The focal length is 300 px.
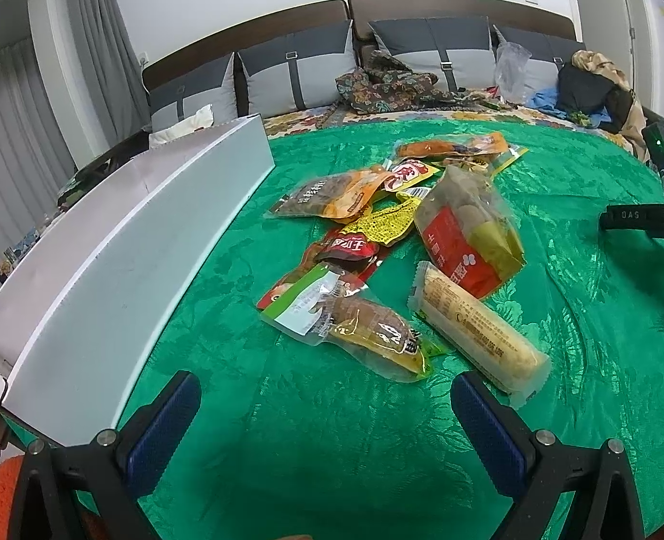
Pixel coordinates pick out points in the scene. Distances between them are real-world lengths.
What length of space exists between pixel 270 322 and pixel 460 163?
1.040 ft

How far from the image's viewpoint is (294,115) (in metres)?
1.169

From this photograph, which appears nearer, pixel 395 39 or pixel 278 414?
pixel 278 414

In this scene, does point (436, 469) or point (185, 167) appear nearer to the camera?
point (436, 469)

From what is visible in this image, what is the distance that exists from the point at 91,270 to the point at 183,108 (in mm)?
1484

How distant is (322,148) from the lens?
0.516 meters

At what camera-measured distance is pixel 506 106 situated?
90.9 centimetres

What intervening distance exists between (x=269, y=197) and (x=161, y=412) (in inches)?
14.07

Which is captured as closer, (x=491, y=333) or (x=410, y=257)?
(x=491, y=333)

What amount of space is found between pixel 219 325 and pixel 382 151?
0.371 m

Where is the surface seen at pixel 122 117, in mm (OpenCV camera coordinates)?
(-1293, -984, 1334)

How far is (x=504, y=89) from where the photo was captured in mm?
955

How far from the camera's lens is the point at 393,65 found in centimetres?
107.4

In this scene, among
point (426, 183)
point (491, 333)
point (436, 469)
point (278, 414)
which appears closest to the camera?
point (436, 469)

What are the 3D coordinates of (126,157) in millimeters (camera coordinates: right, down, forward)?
(-1196, -682, 1355)

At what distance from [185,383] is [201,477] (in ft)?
0.349

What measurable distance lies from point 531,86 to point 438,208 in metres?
1.400

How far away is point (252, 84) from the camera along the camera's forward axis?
3.961ft

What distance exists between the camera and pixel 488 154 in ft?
1.109

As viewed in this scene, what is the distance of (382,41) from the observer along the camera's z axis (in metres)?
1.060

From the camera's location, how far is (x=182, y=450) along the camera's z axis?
155mm

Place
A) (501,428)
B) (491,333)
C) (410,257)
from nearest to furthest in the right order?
(501,428)
(491,333)
(410,257)

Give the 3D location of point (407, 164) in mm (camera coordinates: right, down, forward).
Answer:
(92, -129, 340)
